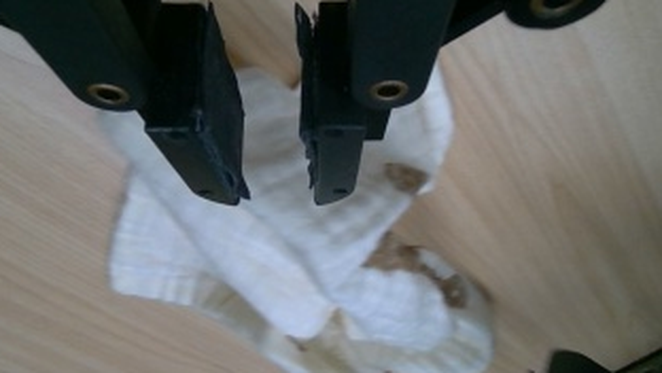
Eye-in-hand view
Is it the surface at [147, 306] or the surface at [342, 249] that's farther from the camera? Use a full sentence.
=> Checking the surface at [147, 306] against the surface at [342, 249], the farther from the camera turns out to be the surface at [147, 306].
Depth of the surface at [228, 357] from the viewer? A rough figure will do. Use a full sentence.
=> The camera's distance to the surface at [228, 357] comes out to 27 centimeters.
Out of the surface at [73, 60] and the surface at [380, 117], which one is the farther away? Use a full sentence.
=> Of the surface at [73, 60] and the surface at [380, 117], the more remote from the camera is the surface at [380, 117].
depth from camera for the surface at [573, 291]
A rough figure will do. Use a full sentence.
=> The surface at [573, 291] is at a depth of 28 centimeters.
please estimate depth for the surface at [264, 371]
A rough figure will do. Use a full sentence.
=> The camera is separated from the surface at [264, 371] by 28 centimeters.
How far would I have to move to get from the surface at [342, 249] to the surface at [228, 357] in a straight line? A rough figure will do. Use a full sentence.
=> Measured in 3D, the distance from the surface at [342, 249] to the surface at [228, 357] is 17 centimeters.
